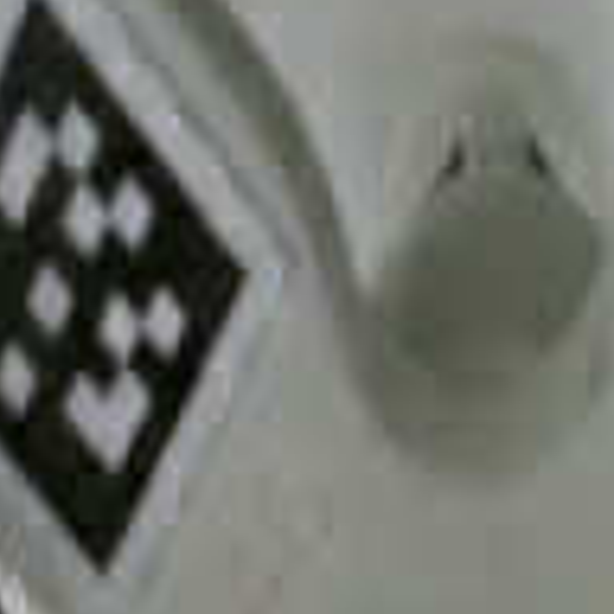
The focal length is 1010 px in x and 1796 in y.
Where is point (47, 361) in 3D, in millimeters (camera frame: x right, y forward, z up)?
(-21, 85, -3)

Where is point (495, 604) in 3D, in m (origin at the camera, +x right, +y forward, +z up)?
(0.016, 0.082, -0.014)

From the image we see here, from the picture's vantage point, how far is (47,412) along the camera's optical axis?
8.5 cm

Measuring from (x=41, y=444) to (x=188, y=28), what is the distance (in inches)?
0.91

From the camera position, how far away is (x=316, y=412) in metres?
0.08

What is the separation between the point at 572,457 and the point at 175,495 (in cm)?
3.3

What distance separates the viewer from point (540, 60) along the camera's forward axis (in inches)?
7.10

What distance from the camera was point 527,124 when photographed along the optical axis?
0.18m

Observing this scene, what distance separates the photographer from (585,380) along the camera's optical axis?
3.20 inches

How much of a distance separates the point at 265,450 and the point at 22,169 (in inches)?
0.88

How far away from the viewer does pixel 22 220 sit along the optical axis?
0.08 meters

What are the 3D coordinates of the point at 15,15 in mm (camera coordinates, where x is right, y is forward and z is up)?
(-22, 81, 12)

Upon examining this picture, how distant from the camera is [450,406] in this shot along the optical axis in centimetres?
8.8

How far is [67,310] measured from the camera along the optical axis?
0.08m

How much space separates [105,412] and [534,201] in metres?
0.06

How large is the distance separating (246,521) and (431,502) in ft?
0.05

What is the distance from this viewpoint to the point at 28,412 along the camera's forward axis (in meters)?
0.09
